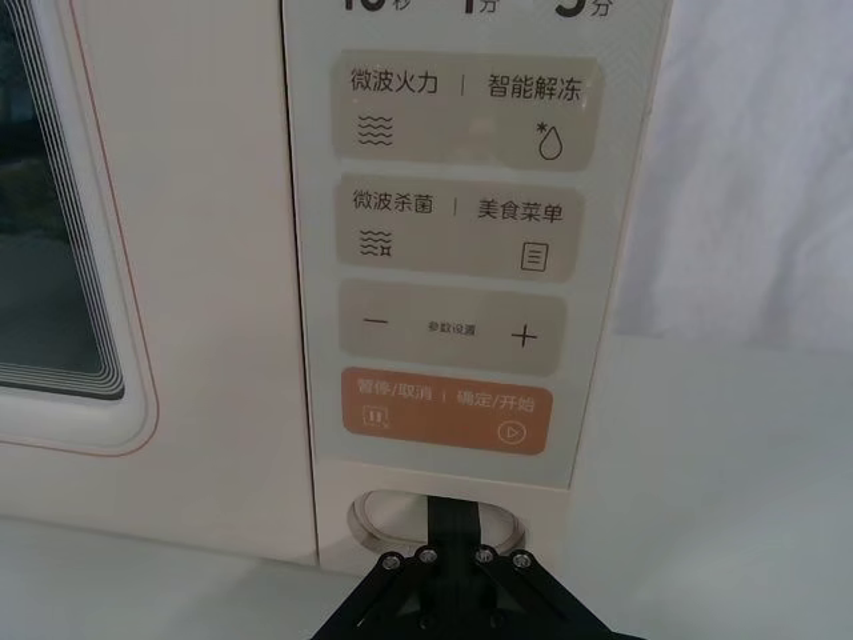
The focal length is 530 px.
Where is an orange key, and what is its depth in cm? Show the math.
Location: (447, 410)
Endpoints: (341, 400), (549, 423)
Apparent size = √((549 - 341)² + (423 - 400)²) = 209 px
Physical size ≈ 5.8 cm
Depth = focal length · physical size / apparent size = 530 · 5.8 / 209 = 14.7 cm
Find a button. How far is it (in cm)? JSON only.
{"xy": [388, 512], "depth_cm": 16.9}
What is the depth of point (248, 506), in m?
0.176
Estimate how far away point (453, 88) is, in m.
0.110
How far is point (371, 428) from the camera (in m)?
0.153
